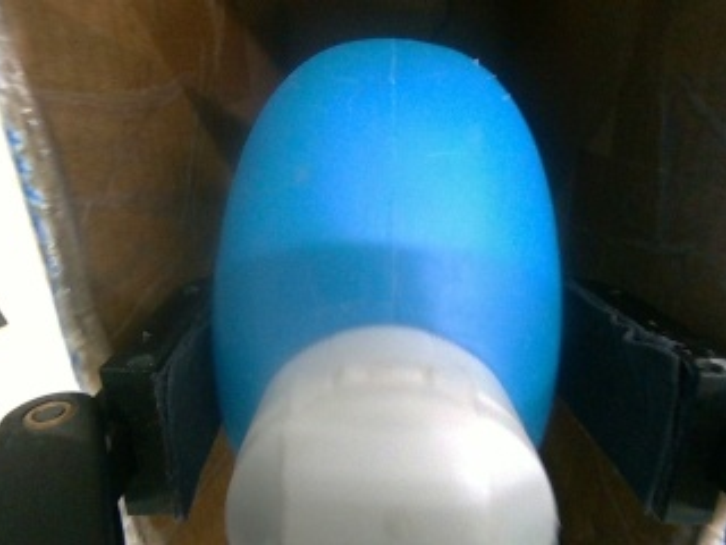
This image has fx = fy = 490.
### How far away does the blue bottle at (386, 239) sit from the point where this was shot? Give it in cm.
5.6 cm

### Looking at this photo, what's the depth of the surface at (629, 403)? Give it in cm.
7.2 cm

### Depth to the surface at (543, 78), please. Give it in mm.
151 mm

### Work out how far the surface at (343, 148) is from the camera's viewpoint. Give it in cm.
5.8 cm

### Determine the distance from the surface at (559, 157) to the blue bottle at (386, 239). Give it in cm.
9.9 cm

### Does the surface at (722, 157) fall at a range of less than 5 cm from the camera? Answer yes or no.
no

